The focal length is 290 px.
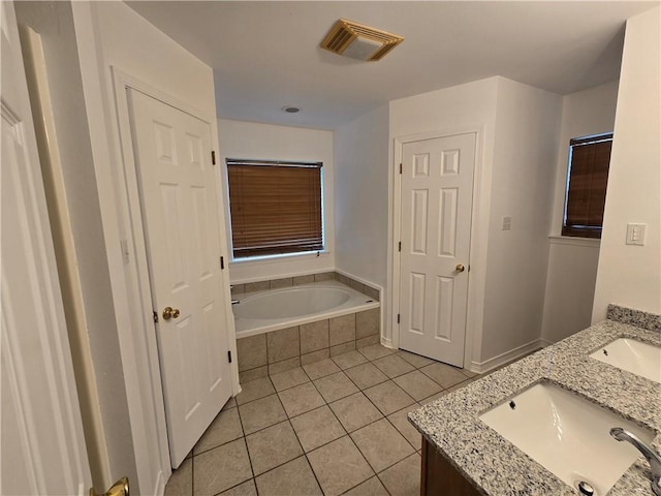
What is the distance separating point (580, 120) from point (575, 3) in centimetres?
141

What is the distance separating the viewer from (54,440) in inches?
16.7

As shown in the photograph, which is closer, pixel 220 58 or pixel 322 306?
pixel 220 58

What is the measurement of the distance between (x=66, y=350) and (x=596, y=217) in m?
3.18

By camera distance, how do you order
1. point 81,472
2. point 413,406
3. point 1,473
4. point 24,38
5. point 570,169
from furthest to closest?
point 570,169 → point 413,406 → point 24,38 → point 81,472 → point 1,473

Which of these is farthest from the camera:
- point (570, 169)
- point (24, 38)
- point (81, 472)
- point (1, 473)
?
point (570, 169)

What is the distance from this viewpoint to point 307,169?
3.39 metres

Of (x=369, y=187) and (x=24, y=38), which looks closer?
(x=24, y=38)

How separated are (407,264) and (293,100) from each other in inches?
67.4

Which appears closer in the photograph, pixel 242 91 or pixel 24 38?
pixel 24 38

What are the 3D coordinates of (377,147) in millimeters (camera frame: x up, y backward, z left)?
(943, -2691, -440)

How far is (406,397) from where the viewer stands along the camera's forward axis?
6.91 ft

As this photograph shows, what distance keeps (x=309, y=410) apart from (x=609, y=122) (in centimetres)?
307

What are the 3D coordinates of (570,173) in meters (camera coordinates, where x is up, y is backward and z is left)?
(0.64, -2.44, -2.04)

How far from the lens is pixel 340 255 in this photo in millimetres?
3551

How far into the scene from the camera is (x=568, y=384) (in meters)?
0.97

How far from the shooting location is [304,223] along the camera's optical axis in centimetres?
346

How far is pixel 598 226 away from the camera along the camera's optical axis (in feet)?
7.52

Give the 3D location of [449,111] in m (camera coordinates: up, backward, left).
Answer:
(1.05, -2.21, -0.92)

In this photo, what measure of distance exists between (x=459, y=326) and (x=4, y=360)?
2568 millimetres

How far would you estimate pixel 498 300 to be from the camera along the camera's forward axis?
235 cm

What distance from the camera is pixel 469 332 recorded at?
7.71 ft

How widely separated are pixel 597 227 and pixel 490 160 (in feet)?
3.58
